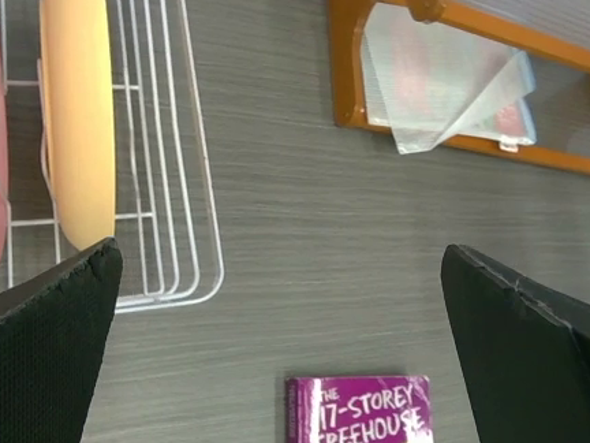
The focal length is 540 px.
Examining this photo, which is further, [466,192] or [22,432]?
[466,192]

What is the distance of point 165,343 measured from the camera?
0.425m

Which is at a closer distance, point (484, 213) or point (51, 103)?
point (51, 103)

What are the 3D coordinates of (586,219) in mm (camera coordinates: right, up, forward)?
(383, 3, 699)

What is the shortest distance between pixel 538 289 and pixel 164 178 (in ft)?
1.267

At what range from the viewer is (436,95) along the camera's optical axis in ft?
1.887

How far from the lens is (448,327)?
0.551m

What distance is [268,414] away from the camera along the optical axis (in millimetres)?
448

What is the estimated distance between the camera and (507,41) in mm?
468

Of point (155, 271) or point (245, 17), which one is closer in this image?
point (155, 271)

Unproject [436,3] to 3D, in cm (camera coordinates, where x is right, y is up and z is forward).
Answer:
(11.6, 17.8, 42.6)

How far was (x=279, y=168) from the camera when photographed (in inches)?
20.05

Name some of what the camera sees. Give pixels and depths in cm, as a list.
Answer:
- dish rack (180,125): 47.5 cm

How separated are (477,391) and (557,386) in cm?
3.8

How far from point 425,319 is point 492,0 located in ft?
1.270

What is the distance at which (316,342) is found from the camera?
482mm

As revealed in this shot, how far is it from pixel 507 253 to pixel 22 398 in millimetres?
597

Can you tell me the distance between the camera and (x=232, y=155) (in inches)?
19.32
